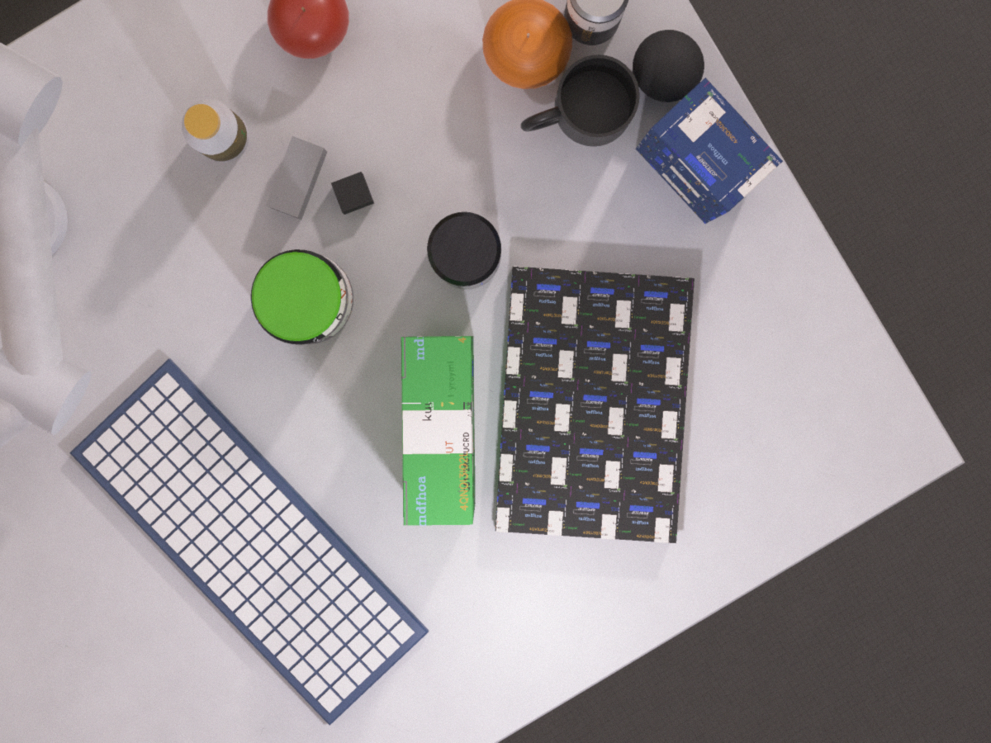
How much distance lies between the jar located at (301, 297) and pixel (340, 2), point to point?
Options: 0.3 m | 0.6 m
0.3 m
How far away from the viewer does the ball located at (668, 65) sit?
Options: 3.6 m | 0.7 m | 0.3 m | 1.6 m
1.6 m
How far does the jar located at (301, 297) lie from the point of view of this shot?
Options: 2.8 m | 1.6 m | 0.9 m | 4.8 m
1.6 m
Does the block located at (296, 177) sit beyond the 0.7 m mark from the camera?
Options: No | Yes
Yes
Is pixel (26, 491) less than 0.73 m away from where the picture was taken?
Options: Yes | No
No
Where along the depth axis is pixel (388, 599), counting from the camera?
Options: 0.4 m | 0.8 m | 0.2 m | 1.7 m
1.7 m
Estimate the real-world distance between the block located at (296, 177) and pixel (585, 216).
Options: 0.4 m | 0.2 m | 0.1 m | 0.3 m
0.3 m
